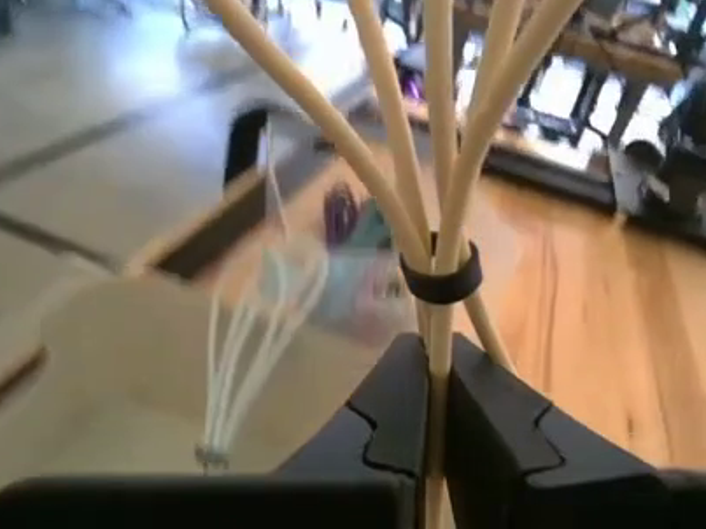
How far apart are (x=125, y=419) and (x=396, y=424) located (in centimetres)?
26.2

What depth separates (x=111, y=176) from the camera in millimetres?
2226

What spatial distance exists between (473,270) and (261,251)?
1.190 ft

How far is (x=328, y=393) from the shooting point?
26.2 centimetres

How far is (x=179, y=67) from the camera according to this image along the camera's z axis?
3381 mm

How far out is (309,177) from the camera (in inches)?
20.15

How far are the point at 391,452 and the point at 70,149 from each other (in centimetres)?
259.7

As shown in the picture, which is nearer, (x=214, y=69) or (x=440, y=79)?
(x=440, y=79)

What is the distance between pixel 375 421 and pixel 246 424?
0.765 ft

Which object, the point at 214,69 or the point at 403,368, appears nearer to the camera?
the point at 403,368

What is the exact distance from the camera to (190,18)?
405.2 cm

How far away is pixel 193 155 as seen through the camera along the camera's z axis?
8.150 ft

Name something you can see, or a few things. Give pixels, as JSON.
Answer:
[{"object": "black band", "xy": [442, 284]}]

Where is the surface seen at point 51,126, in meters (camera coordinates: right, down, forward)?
(-1.294, -0.593, 2.493)

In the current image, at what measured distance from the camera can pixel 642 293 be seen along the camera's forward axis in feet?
1.62

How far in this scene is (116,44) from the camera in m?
3.50

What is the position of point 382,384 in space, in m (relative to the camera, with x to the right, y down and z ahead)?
(0.004, 0.017, 0.082)

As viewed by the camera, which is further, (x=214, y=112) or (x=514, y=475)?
(x=214, y=112)
